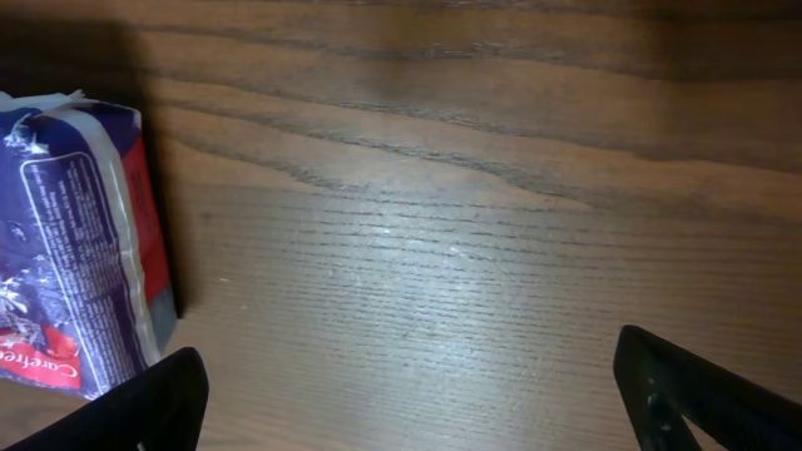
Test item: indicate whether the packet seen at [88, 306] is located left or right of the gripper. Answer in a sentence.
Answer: Measured against the claw, the packet seen at [88, 306] lies left.
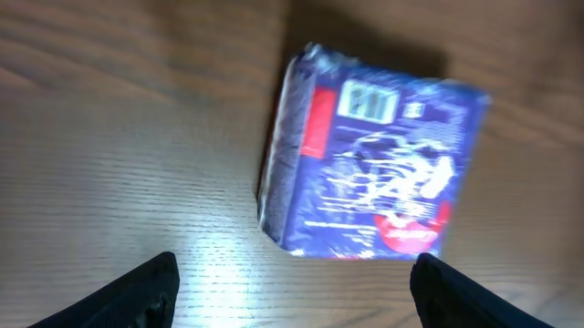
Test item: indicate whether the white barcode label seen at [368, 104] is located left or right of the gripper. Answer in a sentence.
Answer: Measured against the claw, the white barcode label seen at [368, 104] lies right.
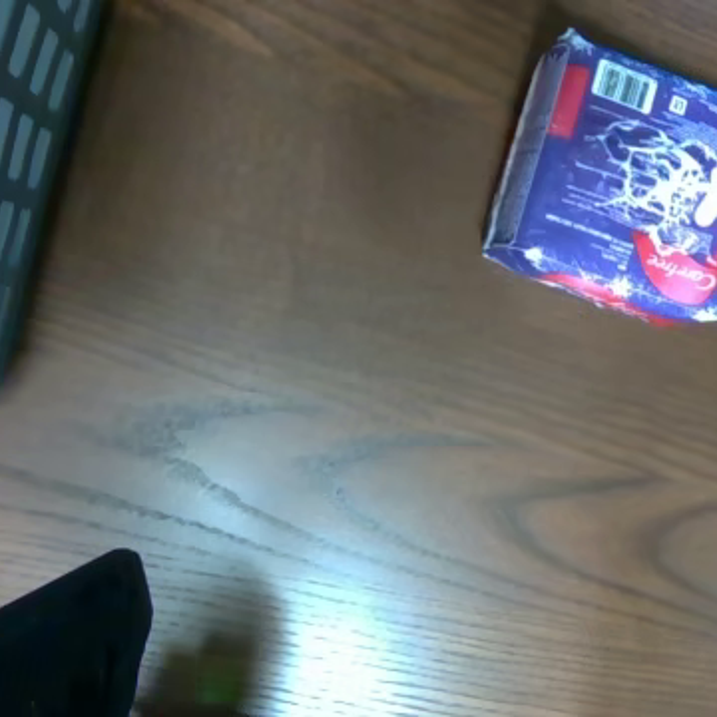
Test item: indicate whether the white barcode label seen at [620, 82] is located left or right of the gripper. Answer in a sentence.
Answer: Measured against the claw, the white barcode label seen at [620, 82] lies right.
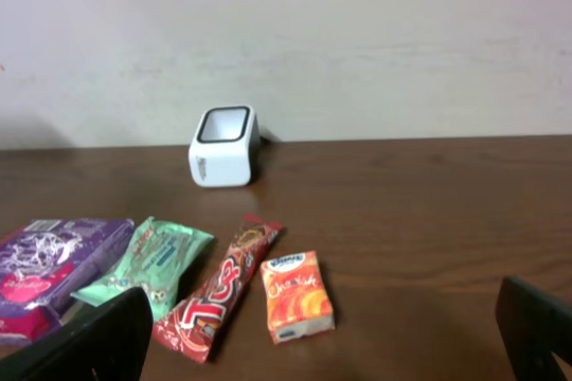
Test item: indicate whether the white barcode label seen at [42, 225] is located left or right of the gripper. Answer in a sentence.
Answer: Measured against the claw, the white barcode label seen at [42, 225] lies left.
